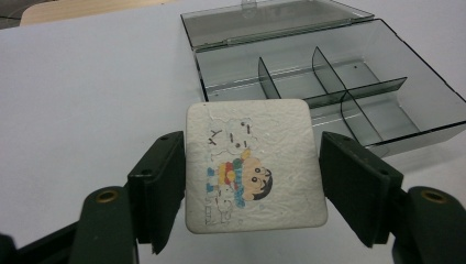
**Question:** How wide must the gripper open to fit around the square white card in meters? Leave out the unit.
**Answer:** 0.049

